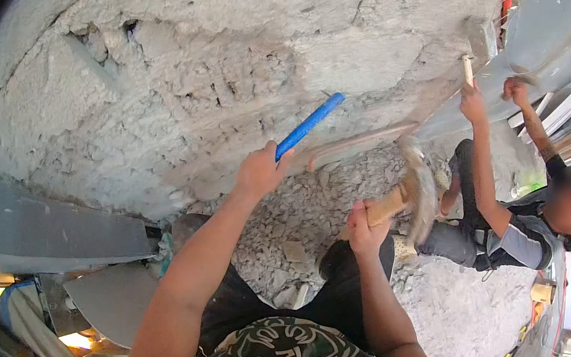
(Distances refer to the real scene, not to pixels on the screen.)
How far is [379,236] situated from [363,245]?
35 millimetres

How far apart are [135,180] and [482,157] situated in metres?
1.10

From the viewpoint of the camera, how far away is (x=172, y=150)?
0.58m

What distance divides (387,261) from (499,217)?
39.1 cm

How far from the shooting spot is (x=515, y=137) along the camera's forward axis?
4.344ft

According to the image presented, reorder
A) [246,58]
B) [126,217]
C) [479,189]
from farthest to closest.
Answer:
[126,217] → [479,189] → [246,58]

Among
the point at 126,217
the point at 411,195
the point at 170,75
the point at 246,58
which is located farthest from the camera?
the point at 126,217

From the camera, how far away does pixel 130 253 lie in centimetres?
81.1

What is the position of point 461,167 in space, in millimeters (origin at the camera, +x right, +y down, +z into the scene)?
(851, -69, 879)

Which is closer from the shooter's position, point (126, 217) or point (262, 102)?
point (262, 102)

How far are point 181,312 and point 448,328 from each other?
1.59 m

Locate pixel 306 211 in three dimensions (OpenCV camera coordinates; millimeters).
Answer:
(97, 158, 1075)

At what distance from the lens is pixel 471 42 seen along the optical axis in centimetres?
30.3

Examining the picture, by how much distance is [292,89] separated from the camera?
1.692ft

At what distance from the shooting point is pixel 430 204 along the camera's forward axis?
223 mm

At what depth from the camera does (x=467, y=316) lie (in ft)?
3.17

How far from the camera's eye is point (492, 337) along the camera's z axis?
880 mm

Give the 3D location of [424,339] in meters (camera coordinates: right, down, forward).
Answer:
(0.827, 0.992, 0.953)

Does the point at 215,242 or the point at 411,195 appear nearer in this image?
the point at 411,195

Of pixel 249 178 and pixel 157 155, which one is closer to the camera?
pixel 249 178

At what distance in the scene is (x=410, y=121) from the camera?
0.94m

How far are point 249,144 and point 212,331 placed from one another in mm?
555

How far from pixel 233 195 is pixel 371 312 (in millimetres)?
347
